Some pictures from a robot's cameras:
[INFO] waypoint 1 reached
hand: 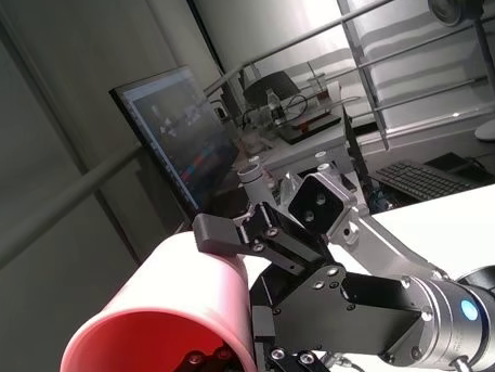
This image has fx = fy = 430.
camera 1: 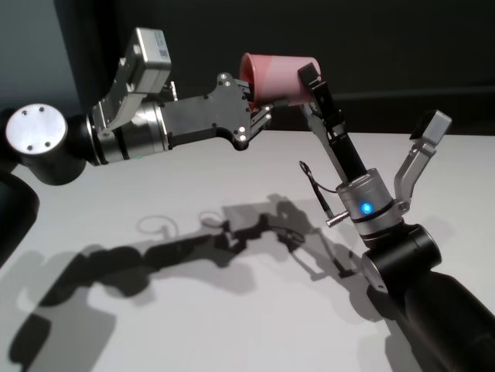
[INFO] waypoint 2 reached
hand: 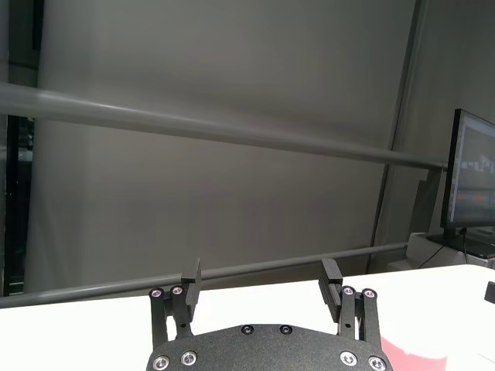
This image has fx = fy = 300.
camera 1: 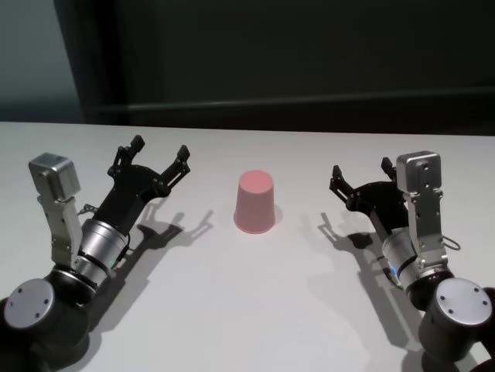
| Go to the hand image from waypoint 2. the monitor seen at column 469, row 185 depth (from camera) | 98 cm |
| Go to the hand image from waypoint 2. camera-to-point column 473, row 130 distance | 96 cm |
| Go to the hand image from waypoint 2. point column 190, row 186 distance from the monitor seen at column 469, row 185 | 90 cm |
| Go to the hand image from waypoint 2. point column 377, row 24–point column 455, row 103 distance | 80 cm |
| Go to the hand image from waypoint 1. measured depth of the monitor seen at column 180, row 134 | 117 cm |
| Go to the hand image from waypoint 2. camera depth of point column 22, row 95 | 44 cm |
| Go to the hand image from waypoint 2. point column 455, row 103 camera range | 165 cm |
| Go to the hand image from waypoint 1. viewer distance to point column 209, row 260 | 18 cm |
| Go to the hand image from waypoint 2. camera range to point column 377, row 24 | 119 cm |
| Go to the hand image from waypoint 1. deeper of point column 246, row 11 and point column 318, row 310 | Point column 246, row 11 |
